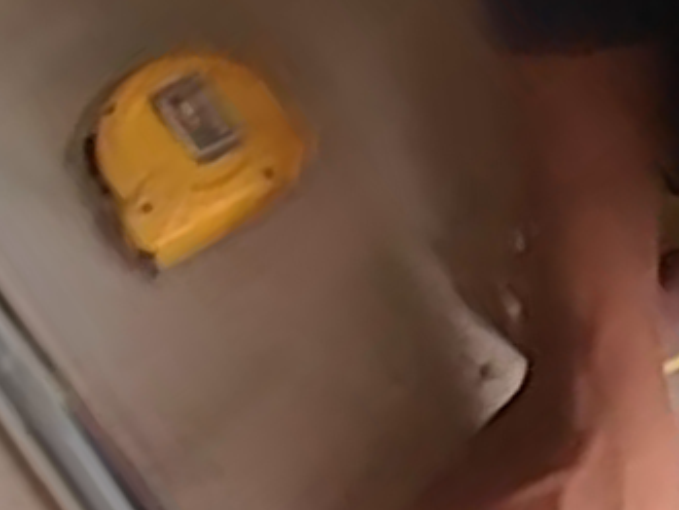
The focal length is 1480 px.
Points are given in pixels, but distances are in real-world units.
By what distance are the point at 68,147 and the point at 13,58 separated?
0.138 ft

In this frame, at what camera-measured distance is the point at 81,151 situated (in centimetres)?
52.5

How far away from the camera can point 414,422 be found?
508 mm

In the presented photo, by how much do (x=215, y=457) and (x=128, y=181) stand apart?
0.097 m

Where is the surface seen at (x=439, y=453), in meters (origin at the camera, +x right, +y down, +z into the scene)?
(0.033, 0.066, 0.503)

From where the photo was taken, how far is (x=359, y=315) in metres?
0.521

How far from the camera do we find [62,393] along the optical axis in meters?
0.502

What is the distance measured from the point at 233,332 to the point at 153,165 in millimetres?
65

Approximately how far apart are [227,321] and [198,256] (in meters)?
0.025

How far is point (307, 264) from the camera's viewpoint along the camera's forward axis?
1.720 feet

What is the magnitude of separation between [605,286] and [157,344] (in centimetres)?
16.5

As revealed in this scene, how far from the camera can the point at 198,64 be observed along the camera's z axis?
0.516 metres

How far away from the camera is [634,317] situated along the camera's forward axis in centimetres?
42.9

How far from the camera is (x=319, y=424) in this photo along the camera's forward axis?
504 mm

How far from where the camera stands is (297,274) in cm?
52.4

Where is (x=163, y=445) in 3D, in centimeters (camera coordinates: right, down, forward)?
(-5.9, 6.3, 49.5)

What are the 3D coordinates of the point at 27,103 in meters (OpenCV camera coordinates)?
(-0.114, -0.055, 0.535)
